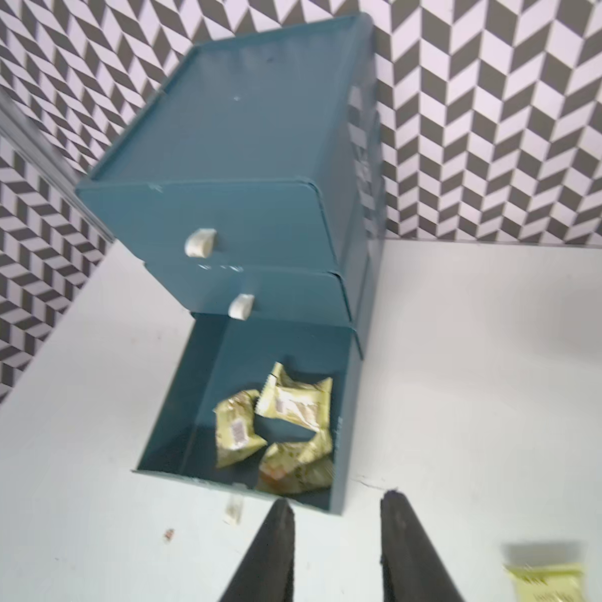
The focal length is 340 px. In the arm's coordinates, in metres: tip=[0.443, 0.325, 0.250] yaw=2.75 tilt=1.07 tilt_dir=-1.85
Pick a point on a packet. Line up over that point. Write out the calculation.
Packet: pixel (237, 440)
Going straight down, the gripper lands at: (378, 542)
Offset right in the image ≈ -0.125 m
Offset up in the image ≈ 0.077 m
Image right, in the arm's axes = (cos(yaw), sin(yaw)) = (cos(2.75), sin(2.75)) = (-0.924, 0.382)
Image up, in the arm's axes = (-sin(yaw), cos(yaw)) = (-0.382, -0.924)
Move = offset right × image right + offset up × image up = -0.125 × (-0.924, 0.382) + 0.077 × (-0.382, -0.924) = (0.086, -0.119) m
New position = tip + move = (0.443, 0.325) + (0.086, -0.119) = (0.529, 0.206) m
Distance to move = √(0.086² + (-0.119)²) = 0.147 m
Lined up before moving (within 0.02 m)? 0.147 ≥ 0.02, so no
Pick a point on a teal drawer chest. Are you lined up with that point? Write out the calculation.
Teal drawer chest: pixel (233, 186)
Going straight down, the gripper lands at: (378, 542)
Offset right in the image ≈ -0.054 m
Offset up in the image ≈ 0.156 m
Image right, in the arm's axes = (cos(yaw), sin(yaw)) = (cos(2.75), sin(2.75)) = (-0.924, 0.382)
Image up, in the arm's axes = (-sin(yaw), cos(yaw)) = (-0.382, -0.924)
Move = offset right × image right + offset up × image up = -0.054 × (-0.924, 0.382) + 0.156 × (-0.382, -0.924) = (-0.010, -0.165) m
New position = tip + move = (0.443, 0.325) + (-0.010, -0.165) = (0.433, 0.160) m
Distance to move = √((-0.010)² + (-0.165)²) = 0.165 m
Lined up (within 0.02 m)? 0.165 ≥ 0.02, so no
